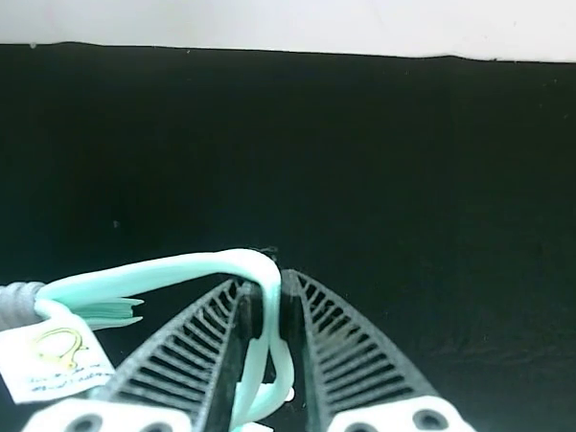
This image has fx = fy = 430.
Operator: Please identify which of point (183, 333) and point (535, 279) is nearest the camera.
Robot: point (183, 333)
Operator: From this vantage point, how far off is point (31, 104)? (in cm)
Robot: 49.0 cm
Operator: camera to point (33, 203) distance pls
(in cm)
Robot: 43.1 cm
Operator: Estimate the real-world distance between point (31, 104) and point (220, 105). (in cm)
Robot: 21.4 cm
